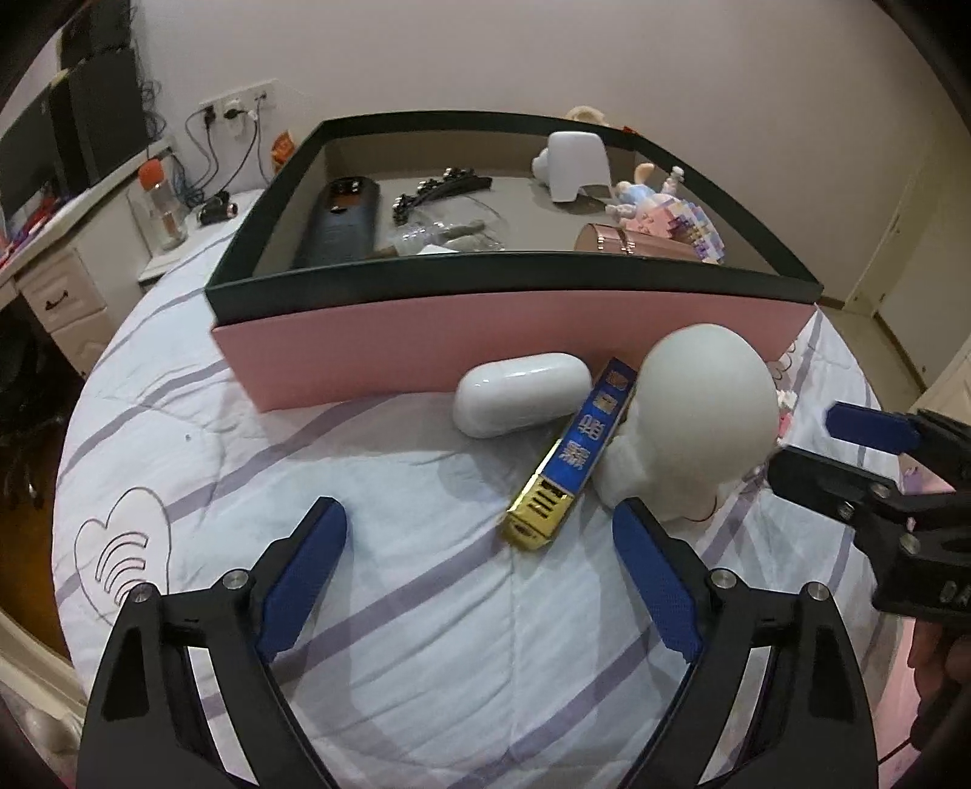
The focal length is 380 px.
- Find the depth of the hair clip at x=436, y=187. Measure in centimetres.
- The depth is 22.0 cm.
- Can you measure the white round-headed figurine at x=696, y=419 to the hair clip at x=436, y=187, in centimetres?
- Somewhere around 21.9 cm.
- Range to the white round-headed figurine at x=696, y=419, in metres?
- 0.079 m or so.
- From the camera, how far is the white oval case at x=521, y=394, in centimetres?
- Its depth is about 11.0 cm.
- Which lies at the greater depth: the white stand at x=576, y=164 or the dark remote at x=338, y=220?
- It's the white stand.
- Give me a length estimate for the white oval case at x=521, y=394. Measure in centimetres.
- Looks like 4.5 cm.
